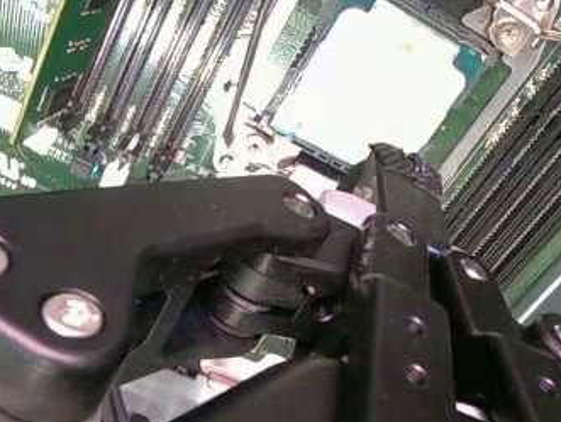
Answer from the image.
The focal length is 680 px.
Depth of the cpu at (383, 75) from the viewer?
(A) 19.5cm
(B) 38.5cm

A

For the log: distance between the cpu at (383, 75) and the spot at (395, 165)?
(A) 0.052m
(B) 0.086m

A

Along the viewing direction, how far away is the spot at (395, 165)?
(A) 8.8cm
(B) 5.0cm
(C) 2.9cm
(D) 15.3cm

D

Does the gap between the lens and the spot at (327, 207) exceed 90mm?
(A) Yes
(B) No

A

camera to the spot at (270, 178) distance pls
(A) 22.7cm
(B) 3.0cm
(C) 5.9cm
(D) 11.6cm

D

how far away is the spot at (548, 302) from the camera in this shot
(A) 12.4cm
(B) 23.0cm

B

